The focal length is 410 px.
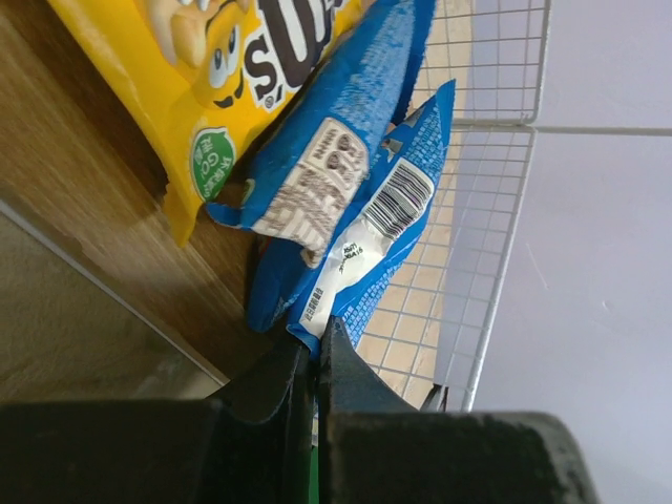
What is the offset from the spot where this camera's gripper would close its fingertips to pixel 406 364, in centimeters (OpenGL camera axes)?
(6.7, -7.6, -22.9)

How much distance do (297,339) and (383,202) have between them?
0.059 metres

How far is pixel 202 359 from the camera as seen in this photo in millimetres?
128

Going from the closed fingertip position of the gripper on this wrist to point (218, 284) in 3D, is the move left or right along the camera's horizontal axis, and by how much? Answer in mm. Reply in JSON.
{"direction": "left", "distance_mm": 28}

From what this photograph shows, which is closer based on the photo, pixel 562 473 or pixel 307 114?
pixel 562 473

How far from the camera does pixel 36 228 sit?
81mm

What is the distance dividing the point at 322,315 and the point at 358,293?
0.87 inches

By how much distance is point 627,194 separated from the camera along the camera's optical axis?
1.344ft

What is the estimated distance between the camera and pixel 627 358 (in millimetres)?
444

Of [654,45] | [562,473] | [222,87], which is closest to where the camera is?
[562,473]

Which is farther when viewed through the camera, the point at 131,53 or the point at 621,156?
the point at 621,156

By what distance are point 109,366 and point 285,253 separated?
54mm

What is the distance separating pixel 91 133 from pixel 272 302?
0.199 feet

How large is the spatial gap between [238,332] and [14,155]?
7.9 centimetres

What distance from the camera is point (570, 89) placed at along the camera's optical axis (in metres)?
0.411

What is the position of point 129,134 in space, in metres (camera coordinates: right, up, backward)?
(-0.046, 0.026, -0.087)

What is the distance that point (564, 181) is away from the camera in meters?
0.432

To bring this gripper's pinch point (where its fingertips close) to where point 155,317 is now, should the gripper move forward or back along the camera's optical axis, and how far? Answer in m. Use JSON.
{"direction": "back", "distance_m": 0.040}

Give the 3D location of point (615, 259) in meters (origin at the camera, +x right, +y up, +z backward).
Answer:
(0.288, -0.005, -0.427)

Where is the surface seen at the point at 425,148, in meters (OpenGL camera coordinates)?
(0.032, 0.041, -0.157)

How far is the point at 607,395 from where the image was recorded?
0.461 m

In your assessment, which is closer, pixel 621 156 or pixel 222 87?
pixel 222 87

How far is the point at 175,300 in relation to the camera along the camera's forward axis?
109mm

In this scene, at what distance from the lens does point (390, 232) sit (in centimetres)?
14.7

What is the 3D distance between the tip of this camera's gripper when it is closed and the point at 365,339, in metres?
0.129

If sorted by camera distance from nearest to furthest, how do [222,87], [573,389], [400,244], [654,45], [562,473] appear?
[562,473]
[222,87]
[400,244]
[654,45]
[573,389]
